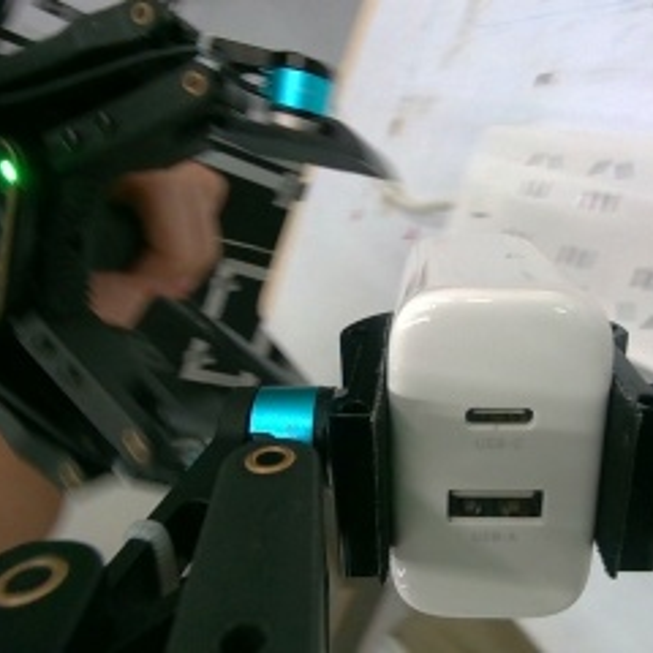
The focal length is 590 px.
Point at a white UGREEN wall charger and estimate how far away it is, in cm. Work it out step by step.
Position in the image: (501, 333)
Endpoints: (392, 416), (600, 438)
Span in the image = √((600 - 392)² + (438 - 416)²) = 209 px
True span ≈ 3.0 cm
Depth = focal length × true span / span in the image = 590 × 3.0 / 209 = 8.5 cm
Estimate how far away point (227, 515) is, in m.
0.06
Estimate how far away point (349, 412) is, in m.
0.08
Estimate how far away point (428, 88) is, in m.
0.45
